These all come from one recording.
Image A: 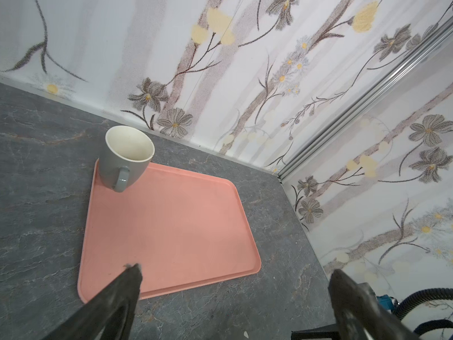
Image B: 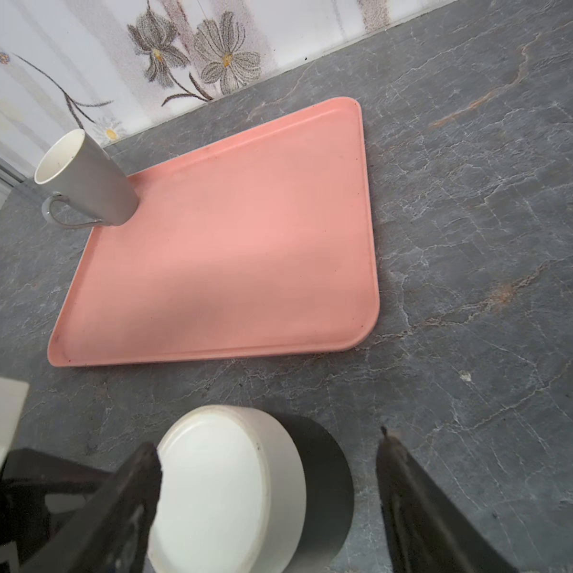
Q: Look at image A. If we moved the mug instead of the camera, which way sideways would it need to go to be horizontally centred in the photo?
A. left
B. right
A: B
